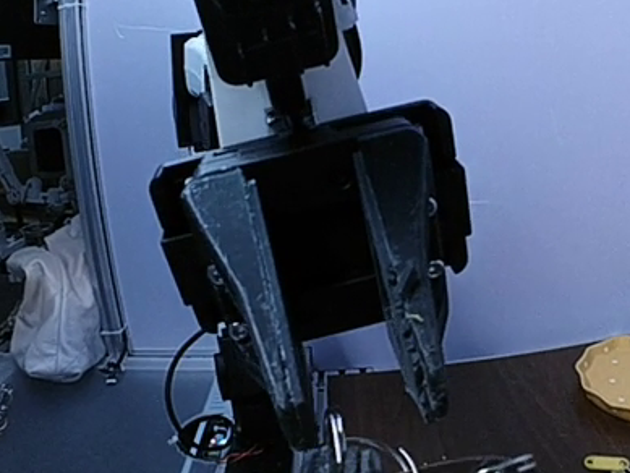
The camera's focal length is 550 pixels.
How far off is the point at column 536, row 318 from whoever took this picture? Roughly is fine.
=> roughly 79 cm
Depth comparison between the point at column 112, row 287 and the point at column 383, row 127: which is farther?
=> the point at column 112, row 287
What's the camera depth reading for the point at column 119, row 203? Roughly is fine.
=> roughly 76 cm
i need the depth for the point at column 595, row 149
Roughly is fine.
=> roughly 72 cm
From where this photo was taken, how far away is the point at column 557, row 387? Roughly is fine.
=> roughly 64 cm
depth of the point at column 28, row 83
Roughly is fine.
=> roughly 453 cm
